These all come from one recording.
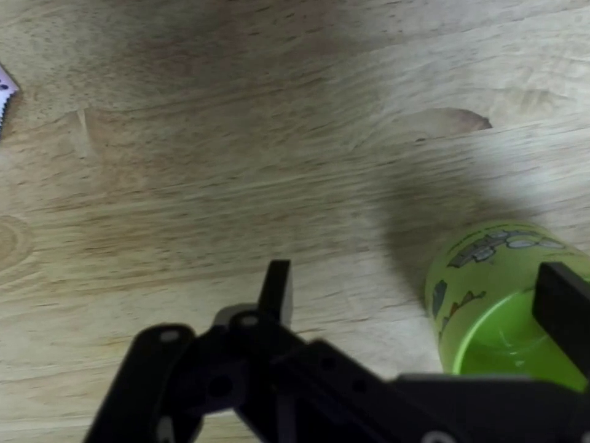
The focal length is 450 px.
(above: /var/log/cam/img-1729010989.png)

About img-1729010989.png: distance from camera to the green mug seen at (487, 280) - 17.3 centimetres
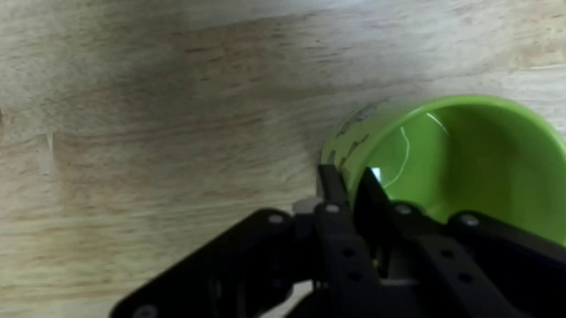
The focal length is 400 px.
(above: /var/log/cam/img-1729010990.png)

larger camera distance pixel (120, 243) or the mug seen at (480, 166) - pixel (120, 243)
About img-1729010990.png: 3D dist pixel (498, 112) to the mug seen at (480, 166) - 5.1 centimetres
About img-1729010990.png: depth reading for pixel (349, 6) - 23.9 centimetres
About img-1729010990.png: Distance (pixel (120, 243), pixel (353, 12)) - 20.7 centimetres
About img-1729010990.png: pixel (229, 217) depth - 25.5 centimetres
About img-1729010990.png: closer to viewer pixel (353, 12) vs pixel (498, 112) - pixel (498, 112)
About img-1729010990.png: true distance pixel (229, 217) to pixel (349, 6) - 14.9 centimetres
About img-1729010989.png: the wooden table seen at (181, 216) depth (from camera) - 27.2 centimetres
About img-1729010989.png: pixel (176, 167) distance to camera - 26.6 centimetres
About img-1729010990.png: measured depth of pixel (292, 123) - 24.7 centimetres
